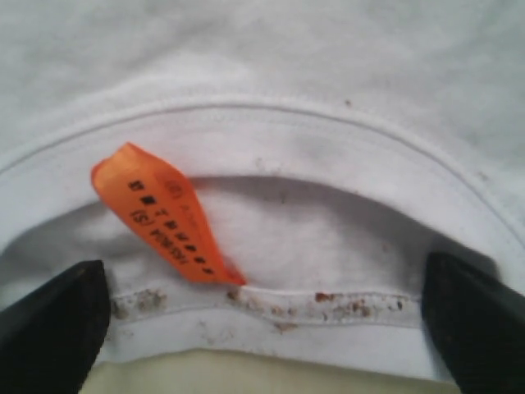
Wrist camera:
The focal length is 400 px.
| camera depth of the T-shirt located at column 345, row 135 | 11.2 cm |
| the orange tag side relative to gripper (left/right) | left |
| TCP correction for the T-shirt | 2.2 cm right, then 4.4 cm up |
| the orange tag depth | 10.5 cm |
